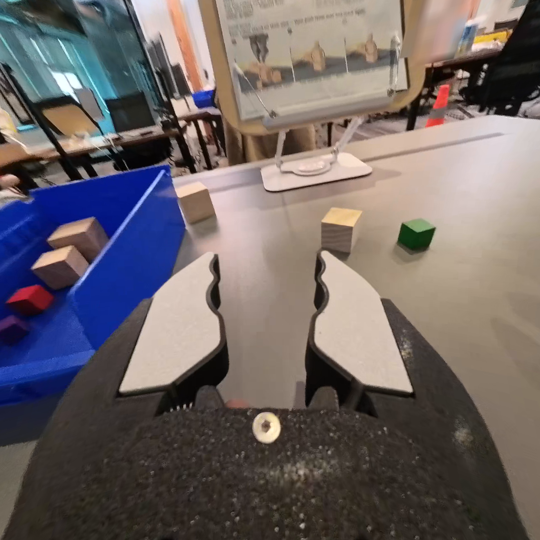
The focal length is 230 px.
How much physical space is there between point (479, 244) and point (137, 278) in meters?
0.37

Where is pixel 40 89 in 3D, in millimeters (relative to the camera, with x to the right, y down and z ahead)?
(-4489, -3517, 4424)

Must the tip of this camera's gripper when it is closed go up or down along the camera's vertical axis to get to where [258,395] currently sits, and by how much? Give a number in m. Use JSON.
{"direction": "down", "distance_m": 0.105}

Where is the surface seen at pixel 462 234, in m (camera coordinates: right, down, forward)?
(0.235, -0.043, 0.276)

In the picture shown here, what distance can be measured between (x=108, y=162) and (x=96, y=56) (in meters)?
2.45

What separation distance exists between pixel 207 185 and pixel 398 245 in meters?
0.45

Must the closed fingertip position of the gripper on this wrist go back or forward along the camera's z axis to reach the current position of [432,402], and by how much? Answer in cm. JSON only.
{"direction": "back", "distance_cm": 8.6}

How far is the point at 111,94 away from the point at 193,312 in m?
6.68

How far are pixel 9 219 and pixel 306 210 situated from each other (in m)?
0.41

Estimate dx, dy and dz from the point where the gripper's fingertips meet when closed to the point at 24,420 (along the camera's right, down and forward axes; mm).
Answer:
(-197, 131, 40)

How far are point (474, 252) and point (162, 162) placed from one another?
10.193ft

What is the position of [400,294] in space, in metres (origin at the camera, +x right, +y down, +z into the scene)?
(0.129, 0.024, 0.223)

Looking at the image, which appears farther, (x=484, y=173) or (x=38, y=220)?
(x=484, y=173)

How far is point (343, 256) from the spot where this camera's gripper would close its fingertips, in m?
0.17

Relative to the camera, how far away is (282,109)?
34.9cm

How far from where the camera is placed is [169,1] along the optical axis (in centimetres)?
338.5

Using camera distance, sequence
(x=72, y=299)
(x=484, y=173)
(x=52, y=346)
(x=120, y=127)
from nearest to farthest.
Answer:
(x=72, y=299), (x=52, y=346), (x=484, y=173), (x=120, y=127)

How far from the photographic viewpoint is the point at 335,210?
290mm

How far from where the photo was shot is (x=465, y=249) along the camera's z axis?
0.26 m

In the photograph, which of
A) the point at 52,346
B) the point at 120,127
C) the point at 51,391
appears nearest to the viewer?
the point at 51,391

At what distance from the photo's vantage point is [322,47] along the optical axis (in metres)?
0.35

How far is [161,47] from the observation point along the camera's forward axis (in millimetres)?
1395

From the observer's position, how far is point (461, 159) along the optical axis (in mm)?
445

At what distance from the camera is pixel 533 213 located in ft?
0.94

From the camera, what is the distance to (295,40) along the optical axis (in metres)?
0.35

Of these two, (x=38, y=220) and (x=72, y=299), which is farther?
(x=38, y=220)

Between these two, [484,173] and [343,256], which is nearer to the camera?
[343,256]
